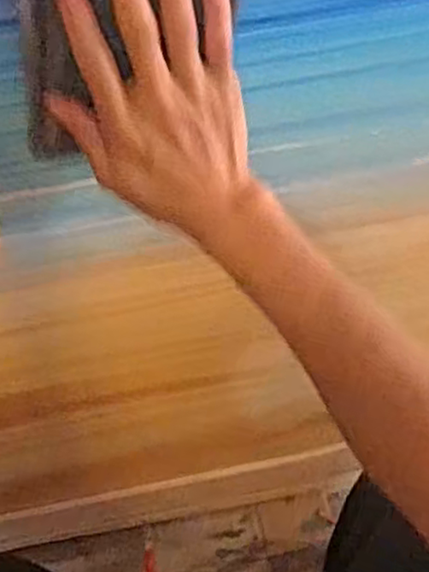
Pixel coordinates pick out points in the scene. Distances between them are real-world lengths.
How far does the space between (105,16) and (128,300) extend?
0.31 m

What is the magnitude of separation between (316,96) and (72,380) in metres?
0.40

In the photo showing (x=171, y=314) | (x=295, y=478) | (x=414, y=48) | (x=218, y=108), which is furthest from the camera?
(x=295, y=478)

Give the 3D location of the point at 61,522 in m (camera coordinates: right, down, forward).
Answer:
(-0.219, 0.338, 0.945)

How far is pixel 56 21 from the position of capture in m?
0.36

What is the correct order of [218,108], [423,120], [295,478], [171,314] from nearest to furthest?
[218,108]
[423,120]
[171,314]
[295,478]

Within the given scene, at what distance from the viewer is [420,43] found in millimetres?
459

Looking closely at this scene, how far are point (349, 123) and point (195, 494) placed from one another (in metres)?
0.71

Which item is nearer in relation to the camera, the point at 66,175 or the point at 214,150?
the point at 214,150

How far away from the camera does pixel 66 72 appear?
38.9 cm

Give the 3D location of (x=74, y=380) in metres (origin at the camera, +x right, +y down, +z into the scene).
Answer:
(-0.148, 0.100, 0.704)

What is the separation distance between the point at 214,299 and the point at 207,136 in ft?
0.81

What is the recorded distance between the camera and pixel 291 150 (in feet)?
1.60

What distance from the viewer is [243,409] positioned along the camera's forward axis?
2.731ft

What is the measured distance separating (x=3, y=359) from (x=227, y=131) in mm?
368

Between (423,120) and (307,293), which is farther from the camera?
(423,120)

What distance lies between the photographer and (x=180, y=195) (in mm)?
412

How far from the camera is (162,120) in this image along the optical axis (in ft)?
1.30

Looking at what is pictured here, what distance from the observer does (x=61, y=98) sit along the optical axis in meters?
0.40

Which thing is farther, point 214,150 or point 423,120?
point 423,120

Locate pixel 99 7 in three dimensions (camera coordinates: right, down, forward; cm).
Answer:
(-6.2, -15.0, 36.2)

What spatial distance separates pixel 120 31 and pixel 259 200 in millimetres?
127

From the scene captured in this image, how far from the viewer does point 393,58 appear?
46.3 cm
